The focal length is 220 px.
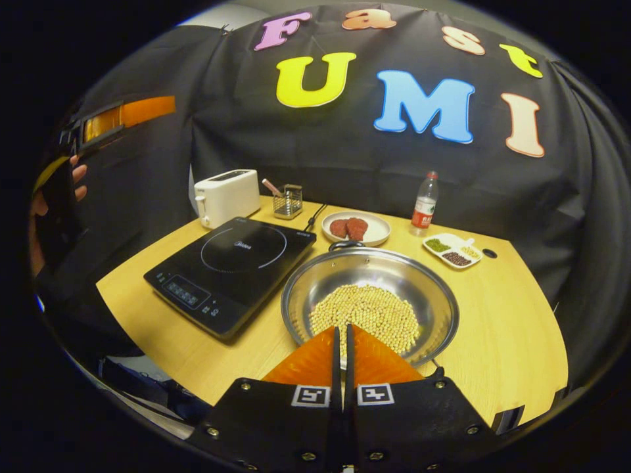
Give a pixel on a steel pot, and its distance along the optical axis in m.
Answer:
[423,295], 0.328 m

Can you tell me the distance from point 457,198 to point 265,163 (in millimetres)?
763

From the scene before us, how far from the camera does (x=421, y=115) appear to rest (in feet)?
1.710

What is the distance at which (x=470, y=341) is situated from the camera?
24.8cm

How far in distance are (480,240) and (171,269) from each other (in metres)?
0.887

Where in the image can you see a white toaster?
[226, 196]

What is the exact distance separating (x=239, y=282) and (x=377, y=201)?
58.6 cm

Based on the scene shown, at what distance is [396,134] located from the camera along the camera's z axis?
59.1cm

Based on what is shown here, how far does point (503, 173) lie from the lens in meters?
0.471

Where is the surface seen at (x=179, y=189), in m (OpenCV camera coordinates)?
(-0.758, -0.293, 0.956)

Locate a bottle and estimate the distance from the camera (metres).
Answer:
[423, 203], 0.559 metres

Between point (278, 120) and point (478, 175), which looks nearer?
point (478, 175)

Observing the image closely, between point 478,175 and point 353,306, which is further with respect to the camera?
point 478,175

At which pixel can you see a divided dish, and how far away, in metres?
(453, 249), 0.506 metres

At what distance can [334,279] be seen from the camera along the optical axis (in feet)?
1.260

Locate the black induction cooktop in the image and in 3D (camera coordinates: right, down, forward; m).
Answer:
(233, 263), at (-0.160, 0.058, 0.381)

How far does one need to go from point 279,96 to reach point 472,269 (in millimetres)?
936

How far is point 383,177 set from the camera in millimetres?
686

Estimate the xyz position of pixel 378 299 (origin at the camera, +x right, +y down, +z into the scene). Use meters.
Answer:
(0.112, 0.131, 0.355)

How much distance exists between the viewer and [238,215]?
0.641 metres

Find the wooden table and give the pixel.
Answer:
(522, 341)

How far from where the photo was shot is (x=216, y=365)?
0.747 feet
